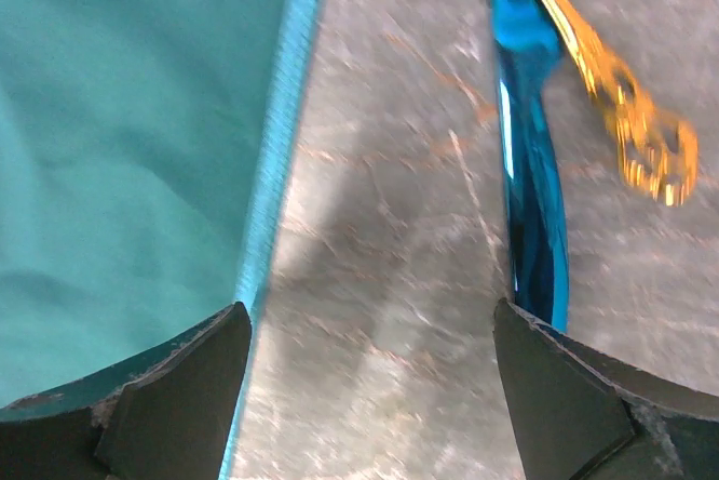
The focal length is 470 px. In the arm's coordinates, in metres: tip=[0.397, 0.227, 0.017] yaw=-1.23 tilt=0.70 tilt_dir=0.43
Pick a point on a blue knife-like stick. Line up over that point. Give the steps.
Blue knife-like stick: at (528, 45)
Where the gripper would land: (372, 307)
Gap right in the image ≈ 0.045 m
Gap up in the image ≈ 0.079 m
Image right, in the arm's axes = (cos(yaw), sin(yaw)) = (cos(-1.23), sin(-1.23)) = (0.334, -0.942)
Image up, in the arm's axes = (-sin(yaw), cos(yaw)) = (0.942, 0.334)
Move = gap right × image right + gap up × image up = 0.045 × (0.334, -0.942) + 0.079 × (0.942, 0.334) = (0.089, -0.016) m
New position = tip + move = (0.397, 0.227) + (0.089, -0.016) = (0.486, 0.211) m
Distance to move = √(0.089² + (-0.016)²) = 0.090 m
Already lined up (within 0.02 m)? 0.090 ≥ 0.02, so no
